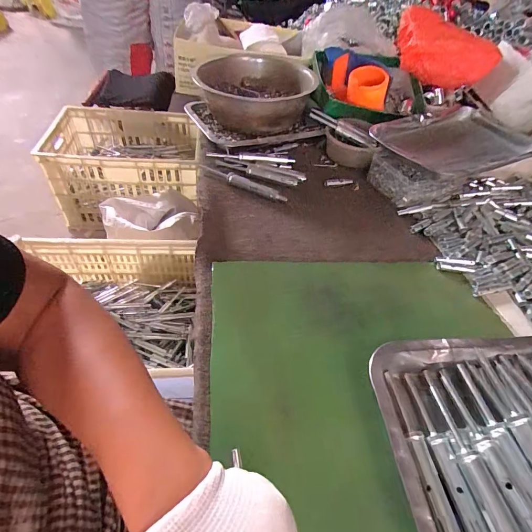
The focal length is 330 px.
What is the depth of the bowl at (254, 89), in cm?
63.3
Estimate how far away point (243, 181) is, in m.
0.534
